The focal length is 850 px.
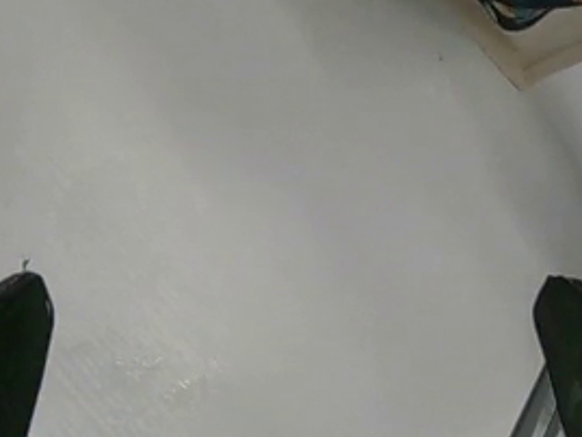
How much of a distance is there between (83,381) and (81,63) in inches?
5.20

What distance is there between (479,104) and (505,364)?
6.43 inches

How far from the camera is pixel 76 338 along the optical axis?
334 millimetres

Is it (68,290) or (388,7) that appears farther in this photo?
(388,7)

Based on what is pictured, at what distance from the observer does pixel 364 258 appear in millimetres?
444

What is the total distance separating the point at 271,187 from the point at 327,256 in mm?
47

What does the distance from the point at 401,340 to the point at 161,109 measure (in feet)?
0.582

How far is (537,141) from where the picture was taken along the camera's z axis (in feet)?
1.884

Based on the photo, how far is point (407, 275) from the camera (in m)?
0.463

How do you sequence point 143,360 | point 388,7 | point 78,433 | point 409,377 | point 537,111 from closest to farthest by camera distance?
point 78,433 < point 143,360 < point 409,377 < point 388,7 < point 537,111

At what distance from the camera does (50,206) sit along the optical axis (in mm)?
337

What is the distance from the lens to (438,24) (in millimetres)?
526

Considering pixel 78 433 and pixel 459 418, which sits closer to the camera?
pixel 78 433

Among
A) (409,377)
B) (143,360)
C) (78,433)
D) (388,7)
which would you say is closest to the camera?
(78,433)

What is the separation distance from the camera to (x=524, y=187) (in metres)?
0.553

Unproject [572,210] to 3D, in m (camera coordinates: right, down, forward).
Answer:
(0.197, -0.006, 0.586)

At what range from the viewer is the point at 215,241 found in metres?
0.385

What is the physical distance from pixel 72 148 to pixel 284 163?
113mm

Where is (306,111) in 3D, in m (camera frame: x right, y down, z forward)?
(0.008, -0.056, 0.438)

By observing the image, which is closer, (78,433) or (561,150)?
(78,433)

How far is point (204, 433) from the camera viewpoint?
36.2cm

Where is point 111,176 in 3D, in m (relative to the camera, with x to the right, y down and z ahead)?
(-0.076, -0.018, 0.357)

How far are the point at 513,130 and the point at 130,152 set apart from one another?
291 millimetres
